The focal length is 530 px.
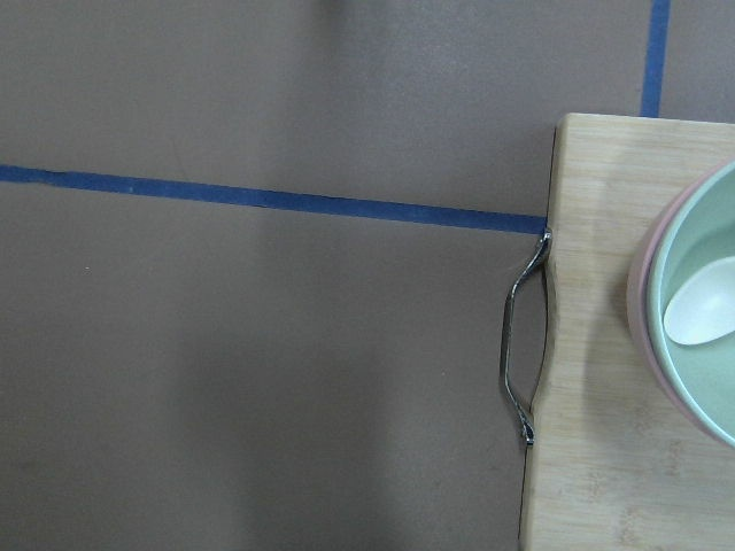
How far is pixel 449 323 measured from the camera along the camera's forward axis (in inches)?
11.82

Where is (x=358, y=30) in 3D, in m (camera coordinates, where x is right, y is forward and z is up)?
(-0.006, 0.303, 0.139)

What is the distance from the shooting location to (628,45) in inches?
11.63

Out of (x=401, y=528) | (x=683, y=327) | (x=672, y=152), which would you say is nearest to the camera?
(x=683, y=327)

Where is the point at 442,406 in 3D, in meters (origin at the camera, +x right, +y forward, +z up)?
(0.042, 0.300, -0.075)

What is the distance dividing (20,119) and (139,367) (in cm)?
16.4

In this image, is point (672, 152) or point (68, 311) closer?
point (672, 152)

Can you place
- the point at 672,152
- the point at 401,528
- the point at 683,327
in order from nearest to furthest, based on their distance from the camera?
the point at 683,327 < the point at 672,152 < the point at 401,528

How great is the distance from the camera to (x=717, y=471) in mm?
278

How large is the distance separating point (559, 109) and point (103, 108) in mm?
263

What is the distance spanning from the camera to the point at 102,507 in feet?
1.021

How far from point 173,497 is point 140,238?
152 mm

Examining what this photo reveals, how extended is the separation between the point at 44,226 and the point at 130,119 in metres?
0.081

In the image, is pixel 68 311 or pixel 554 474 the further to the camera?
pixel 68 311

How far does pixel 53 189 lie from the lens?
0.313 meters

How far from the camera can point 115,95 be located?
31.1 centimetres

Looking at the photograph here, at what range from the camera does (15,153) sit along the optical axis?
31.4 centimetres

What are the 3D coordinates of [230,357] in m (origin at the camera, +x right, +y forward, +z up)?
(-0.080, 0.307, -0.048)

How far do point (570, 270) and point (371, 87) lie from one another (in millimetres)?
150

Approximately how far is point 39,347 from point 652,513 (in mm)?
356

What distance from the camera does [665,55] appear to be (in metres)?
0.294

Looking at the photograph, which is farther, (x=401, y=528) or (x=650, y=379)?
(x=401, y=528)

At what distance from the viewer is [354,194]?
0.995ft
